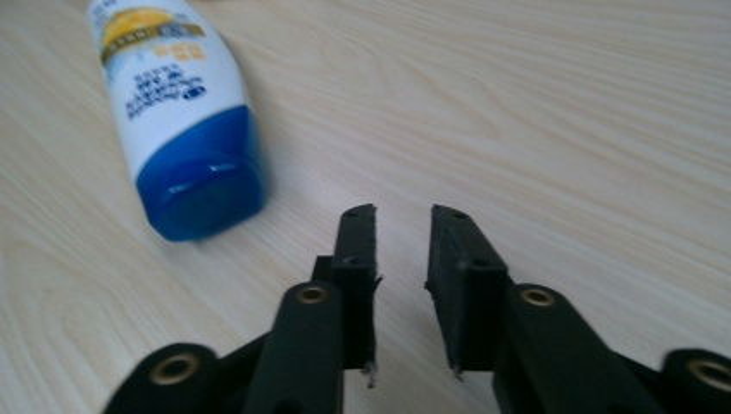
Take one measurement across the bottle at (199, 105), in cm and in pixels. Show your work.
True span ≈ 5.3 cm
Endpoints: (118, 127), (245, 93)
Span in the image = √((245 − 118)² + (127 − 93)²) = 131 px
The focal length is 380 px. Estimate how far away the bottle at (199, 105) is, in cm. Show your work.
Depth = focal length × true span ÷ span in the image = 380 × 5.3 ÷ 131 = 15.4 cm
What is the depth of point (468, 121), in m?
0.174
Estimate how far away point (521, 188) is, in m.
0.151
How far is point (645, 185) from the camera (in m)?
0.146
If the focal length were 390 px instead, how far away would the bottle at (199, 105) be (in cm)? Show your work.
Depth = focal length × true span ÷ span in the image = 390 × 5.3 ÷ 131 = 15.8 cm
